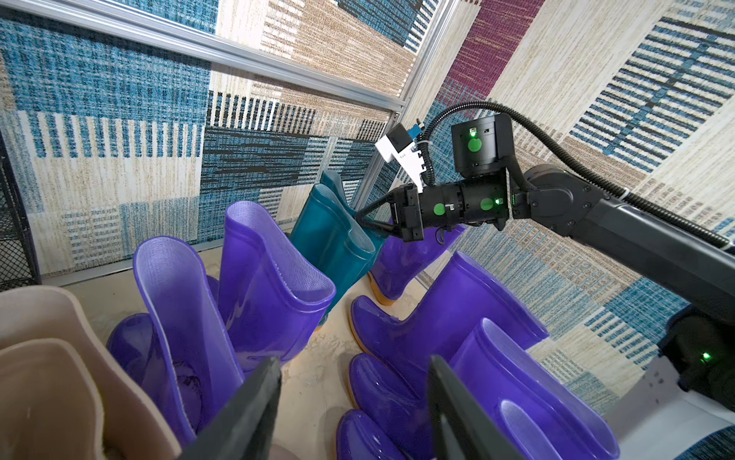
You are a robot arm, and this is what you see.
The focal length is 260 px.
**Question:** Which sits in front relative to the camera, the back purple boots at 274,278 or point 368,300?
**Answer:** the back purple boots at 274,278

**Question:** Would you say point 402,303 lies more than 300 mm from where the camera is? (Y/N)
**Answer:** Y

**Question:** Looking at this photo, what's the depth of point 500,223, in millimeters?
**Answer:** 335 mm

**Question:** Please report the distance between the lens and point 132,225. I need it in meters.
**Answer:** 0.480 m

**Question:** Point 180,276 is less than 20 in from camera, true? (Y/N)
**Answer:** Y

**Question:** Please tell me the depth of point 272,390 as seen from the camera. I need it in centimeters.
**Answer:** 7.7 cm

